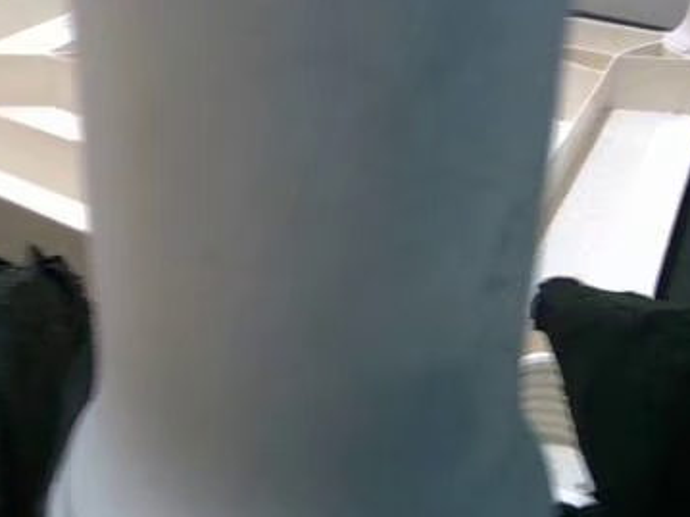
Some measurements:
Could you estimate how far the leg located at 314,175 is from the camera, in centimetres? about 5.5 cm
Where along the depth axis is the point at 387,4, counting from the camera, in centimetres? about 4.7 cm
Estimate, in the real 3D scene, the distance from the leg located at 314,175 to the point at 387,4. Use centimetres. about 1.3 cm
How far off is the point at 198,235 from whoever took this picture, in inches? about 2.4 in
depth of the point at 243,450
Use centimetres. about 6.6 cm
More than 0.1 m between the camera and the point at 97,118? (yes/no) no
